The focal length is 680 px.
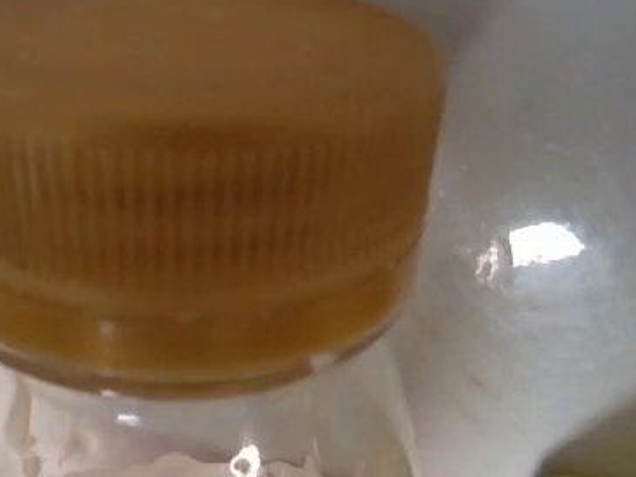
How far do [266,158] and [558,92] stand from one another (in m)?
0.025

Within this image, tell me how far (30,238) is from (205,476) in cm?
3.1

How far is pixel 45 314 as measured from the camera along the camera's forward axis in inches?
2.47

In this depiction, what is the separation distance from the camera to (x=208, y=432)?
0.070m

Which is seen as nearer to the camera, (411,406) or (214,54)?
(214,54)

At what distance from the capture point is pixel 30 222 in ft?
0.194

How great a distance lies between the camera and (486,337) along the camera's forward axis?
78 mm

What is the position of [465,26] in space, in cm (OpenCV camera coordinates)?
(1.2, -1.8, 6.0)

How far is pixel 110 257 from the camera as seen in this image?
0.196 feet

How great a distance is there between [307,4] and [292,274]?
0.085 ft

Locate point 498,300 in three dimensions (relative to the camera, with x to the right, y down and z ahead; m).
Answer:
(0.019, 0.007, 0.075)

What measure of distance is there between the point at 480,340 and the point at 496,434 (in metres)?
0.015

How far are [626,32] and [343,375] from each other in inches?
1.78

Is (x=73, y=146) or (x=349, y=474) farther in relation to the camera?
(x=349, y=474)

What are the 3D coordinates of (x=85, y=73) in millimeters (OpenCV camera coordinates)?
(-21, -15, 59)

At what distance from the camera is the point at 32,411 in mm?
72

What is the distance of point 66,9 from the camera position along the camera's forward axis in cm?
6.8

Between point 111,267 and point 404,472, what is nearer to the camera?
point 111,267

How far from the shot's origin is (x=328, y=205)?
6.3cm

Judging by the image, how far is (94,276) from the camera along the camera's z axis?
0.198 ft
